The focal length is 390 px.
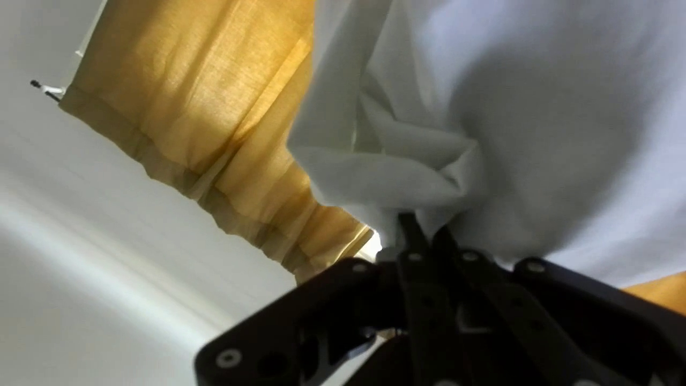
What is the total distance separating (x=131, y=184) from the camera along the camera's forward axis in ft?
4.078

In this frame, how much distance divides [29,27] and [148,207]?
0.580 m

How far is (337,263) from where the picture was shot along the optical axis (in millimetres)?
122

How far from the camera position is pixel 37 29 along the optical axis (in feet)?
3.511

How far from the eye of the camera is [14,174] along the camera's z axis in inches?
47.49

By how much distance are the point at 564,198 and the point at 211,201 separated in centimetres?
105.1

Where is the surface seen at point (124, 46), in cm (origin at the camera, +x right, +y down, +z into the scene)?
(-56.5, -37.8, 100.6)

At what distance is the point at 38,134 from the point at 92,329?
1.996 feet

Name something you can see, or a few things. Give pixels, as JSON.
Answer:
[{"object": "white towel", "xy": [542, 123]}]

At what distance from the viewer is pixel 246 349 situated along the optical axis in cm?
8.6

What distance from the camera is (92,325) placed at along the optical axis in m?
1.138

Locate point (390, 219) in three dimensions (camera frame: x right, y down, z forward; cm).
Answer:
(1.8, 1.0, 15.8)

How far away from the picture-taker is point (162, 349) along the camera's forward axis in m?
1.206

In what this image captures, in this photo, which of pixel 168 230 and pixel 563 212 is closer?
pixel 563 212

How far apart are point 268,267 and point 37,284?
25.51 inches

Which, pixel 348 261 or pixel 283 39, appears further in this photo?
pixel 283 39

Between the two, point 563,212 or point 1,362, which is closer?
point 563,212

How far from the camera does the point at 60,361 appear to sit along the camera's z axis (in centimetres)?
106.8
